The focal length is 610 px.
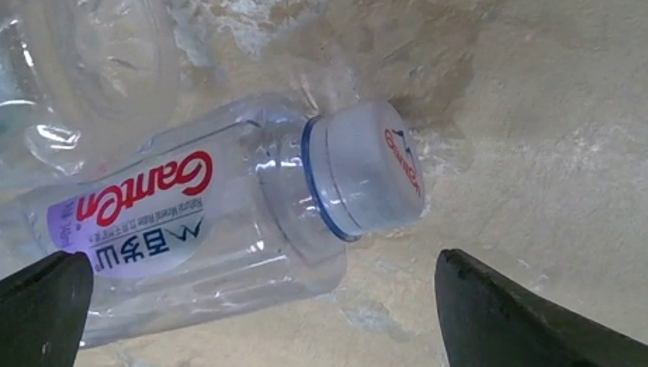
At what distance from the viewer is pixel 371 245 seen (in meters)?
0.203

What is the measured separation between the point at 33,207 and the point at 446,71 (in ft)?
0.409

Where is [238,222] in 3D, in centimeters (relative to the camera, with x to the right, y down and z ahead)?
(-2.0, 0.9, 14.2)

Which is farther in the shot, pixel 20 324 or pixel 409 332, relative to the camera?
pixel 409 332

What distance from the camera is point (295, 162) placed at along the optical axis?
13.9 cm

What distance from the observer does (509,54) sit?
161 mm

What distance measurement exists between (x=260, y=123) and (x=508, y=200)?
82 millimetres

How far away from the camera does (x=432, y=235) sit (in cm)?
19.6

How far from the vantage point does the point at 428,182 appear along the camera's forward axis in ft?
0.611

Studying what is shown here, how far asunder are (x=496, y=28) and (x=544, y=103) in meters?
0.025

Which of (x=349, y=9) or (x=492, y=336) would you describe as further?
(x=349, y=9)

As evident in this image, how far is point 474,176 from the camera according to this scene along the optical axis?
182 millimetres

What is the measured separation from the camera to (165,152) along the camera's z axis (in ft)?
0.511

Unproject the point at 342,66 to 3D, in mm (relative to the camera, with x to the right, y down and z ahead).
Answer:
(5, -34, 173)

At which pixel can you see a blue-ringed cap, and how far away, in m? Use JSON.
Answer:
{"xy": [367, 169], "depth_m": 0.134}

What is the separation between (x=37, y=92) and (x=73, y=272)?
0.140ft

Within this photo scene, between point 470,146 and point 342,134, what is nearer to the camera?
point 342,134

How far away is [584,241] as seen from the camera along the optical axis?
0.185 meters
